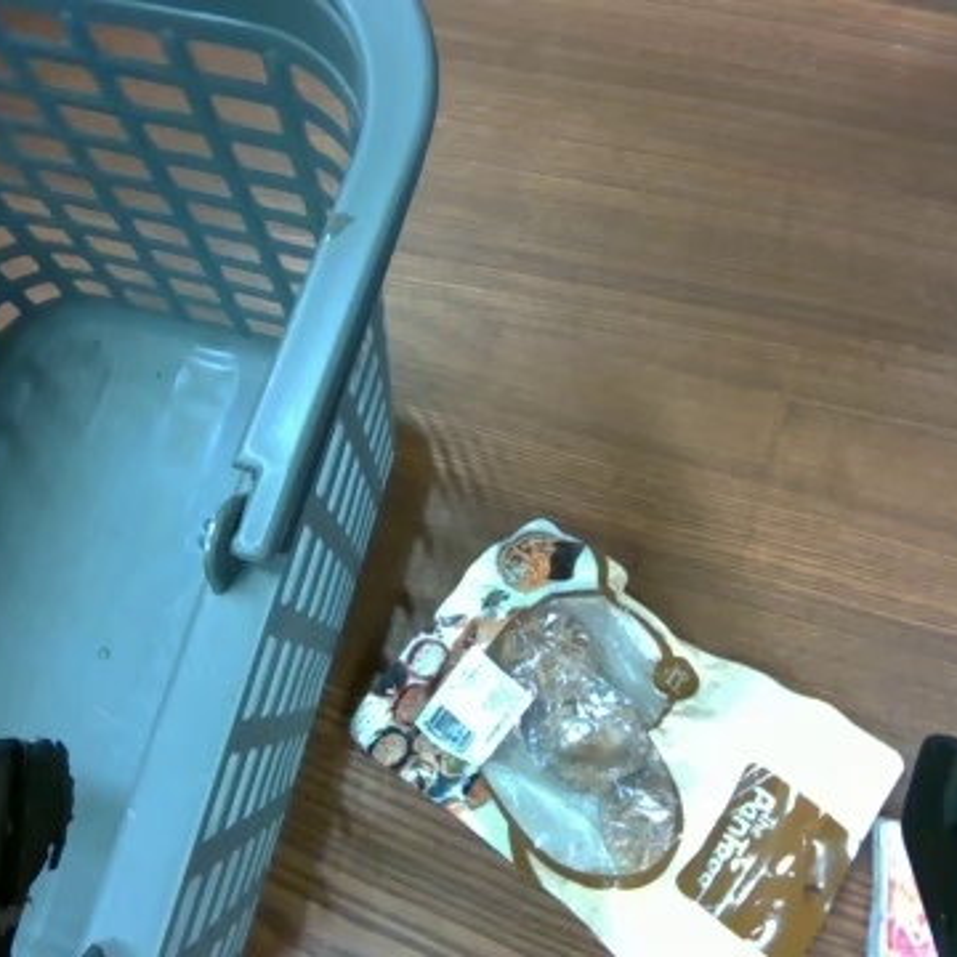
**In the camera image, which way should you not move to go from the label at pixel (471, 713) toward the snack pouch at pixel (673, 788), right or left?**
Left

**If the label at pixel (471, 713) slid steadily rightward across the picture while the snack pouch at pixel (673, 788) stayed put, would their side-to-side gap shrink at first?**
Yes

